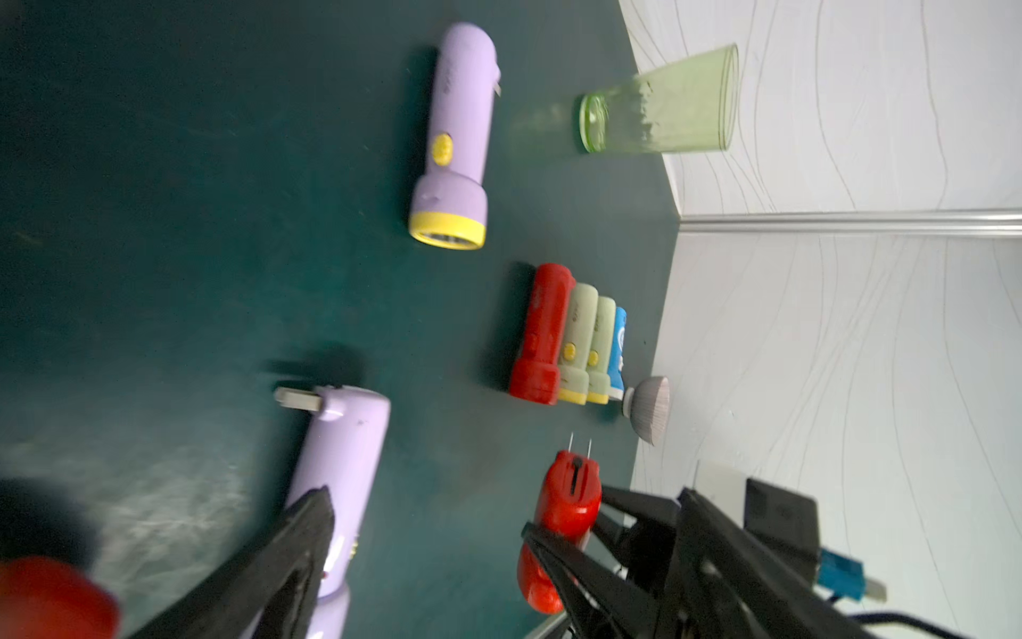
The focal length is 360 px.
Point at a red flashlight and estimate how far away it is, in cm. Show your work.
Pixel: (534, 374)
Endpoints: (531, 401), (554, 263)
Size in pixels = sqrt((554 - 531)^2 + (401 - 263)^2) = 140 px
Real size ≈ 11.8 cm
Distance from the camera = focal length * real size / size in pixels = 360 * 11.8 / 140 = 30.3 cm
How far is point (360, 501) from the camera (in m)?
0.179
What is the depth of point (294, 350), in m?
0.178
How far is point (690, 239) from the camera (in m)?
0.872
